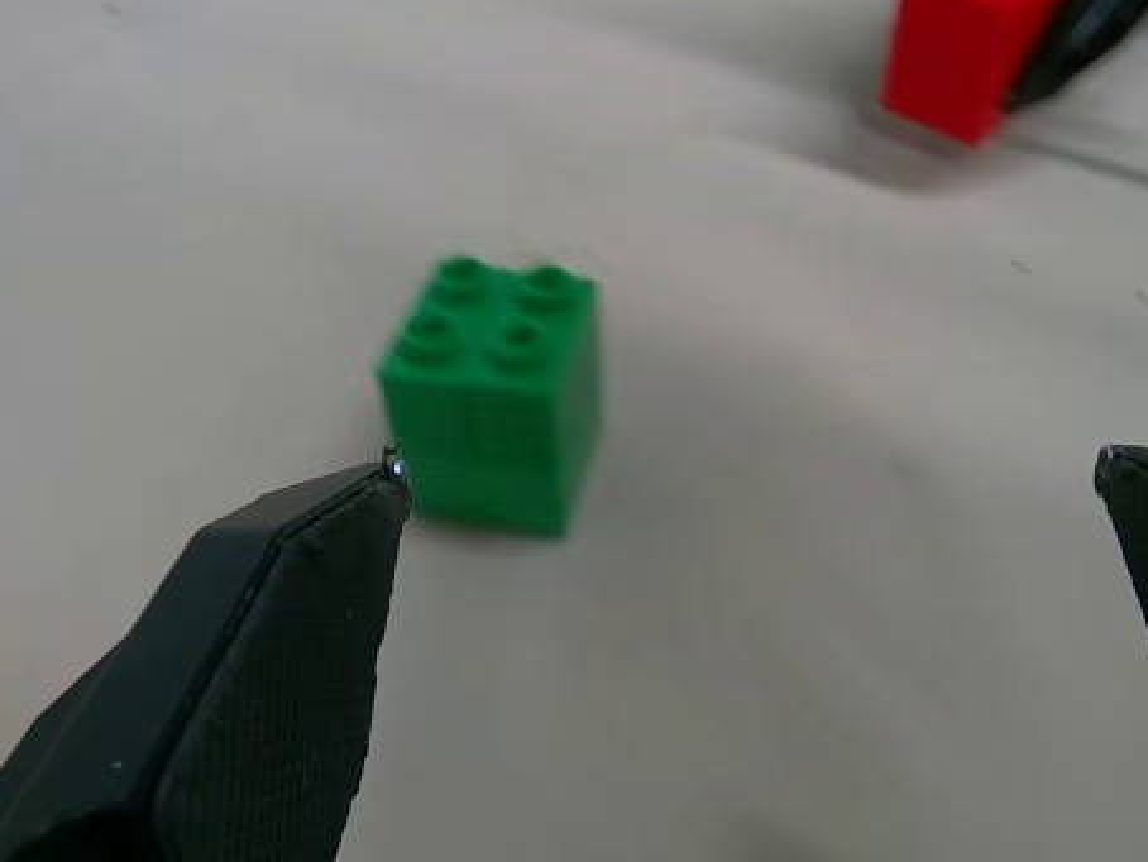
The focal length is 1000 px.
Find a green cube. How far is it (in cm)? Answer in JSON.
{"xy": [494, 395], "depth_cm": 15.7}
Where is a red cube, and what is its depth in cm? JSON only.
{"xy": [972, 36], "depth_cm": 24.4}
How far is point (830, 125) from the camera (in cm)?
29.2
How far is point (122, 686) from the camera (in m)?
0.062
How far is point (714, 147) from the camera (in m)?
0.282
